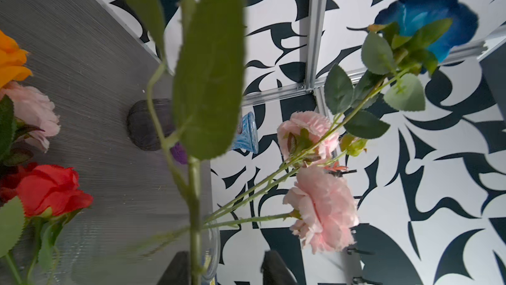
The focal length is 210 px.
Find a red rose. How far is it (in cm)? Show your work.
Location: (44, 185)
Endpoints: (44, 165), (44, 210)
Size in the image = 210 - 165 = 45 px
True size ~ 4.4 cm
Depth = focal length * true size / size in the image = 210 * 4.4 / 45 = 20.5 cm
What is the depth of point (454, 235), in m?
0.611
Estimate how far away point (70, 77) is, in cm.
31.9
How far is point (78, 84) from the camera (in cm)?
33.0
